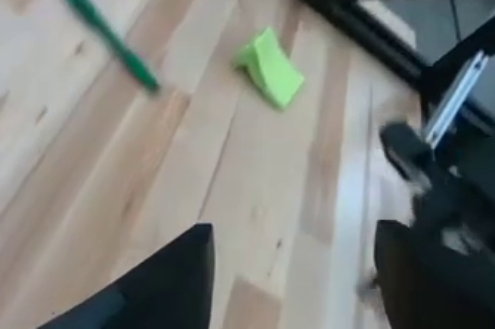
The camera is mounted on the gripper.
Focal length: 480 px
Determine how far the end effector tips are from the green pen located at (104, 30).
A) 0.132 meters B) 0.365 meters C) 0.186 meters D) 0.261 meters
B)
